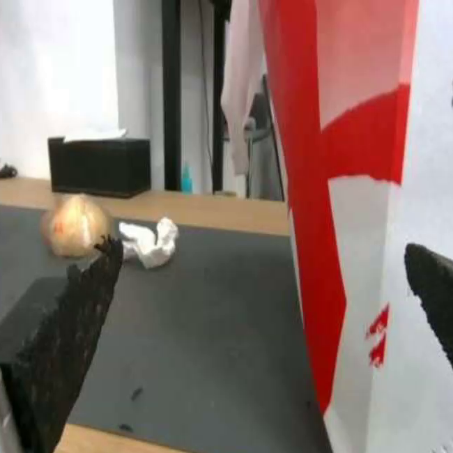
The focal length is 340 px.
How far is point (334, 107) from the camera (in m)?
0.17
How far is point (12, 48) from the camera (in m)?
0.92
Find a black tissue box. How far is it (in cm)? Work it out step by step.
Location: (100, 166)
Edges: (49, 166), (149, 167)
Apparent size = √((149 - 49)² + (167 - 166)²) = 100 px
True size ≈ 24.3 cm
Distance from the camera = focal length · true size / apparent size = 340 · 24.3 / 100 = 82.6 cm
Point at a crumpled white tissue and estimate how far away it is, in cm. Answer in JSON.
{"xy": [150, 241], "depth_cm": 43.6}
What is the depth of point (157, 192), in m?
0.84
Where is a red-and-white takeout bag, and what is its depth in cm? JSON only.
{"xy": [446, 174], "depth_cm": 14.6}
